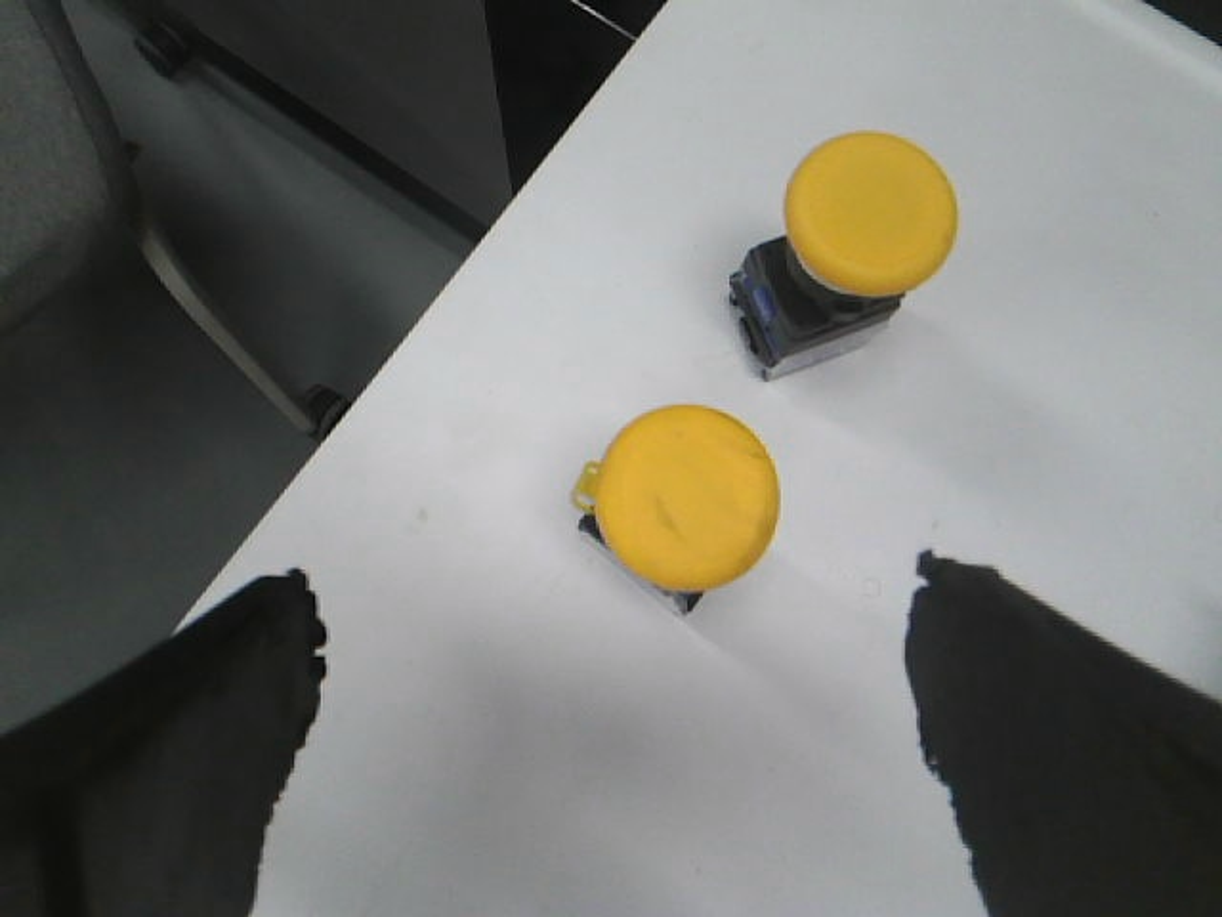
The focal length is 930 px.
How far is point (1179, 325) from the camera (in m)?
0.282
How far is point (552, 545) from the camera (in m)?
0.261
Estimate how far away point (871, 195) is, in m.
0.207
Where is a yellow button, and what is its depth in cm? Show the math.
Location: (871, 214)
Edge pixels: (785, 213), (955, 213)
Span in the image = 955 - 785 = 170 px
Physical span ~ 3.7 cm
Distance from the camera = focal length * physical span / span in the image = 930 * 3.7 / 170 = 20.2 cm
